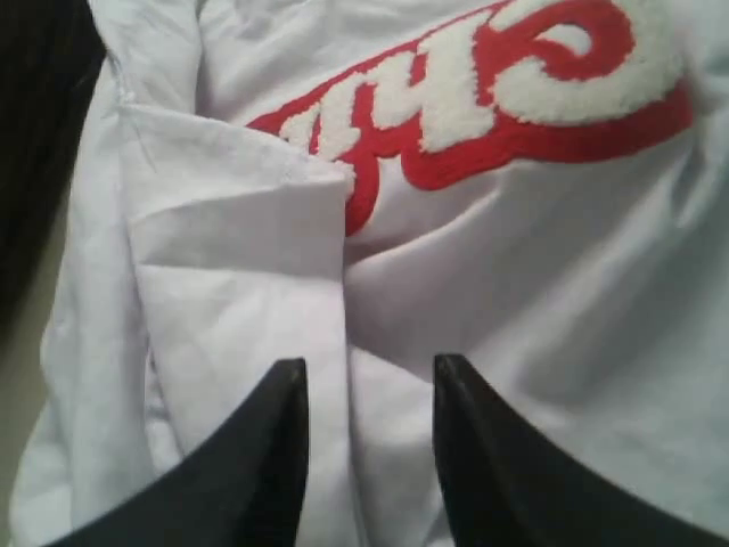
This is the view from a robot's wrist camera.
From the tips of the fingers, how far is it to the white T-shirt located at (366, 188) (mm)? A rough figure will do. 90 millimetres
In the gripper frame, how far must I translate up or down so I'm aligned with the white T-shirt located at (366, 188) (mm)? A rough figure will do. up: 27 millimetres
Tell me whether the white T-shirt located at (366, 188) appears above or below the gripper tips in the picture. above
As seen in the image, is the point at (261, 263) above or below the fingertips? above
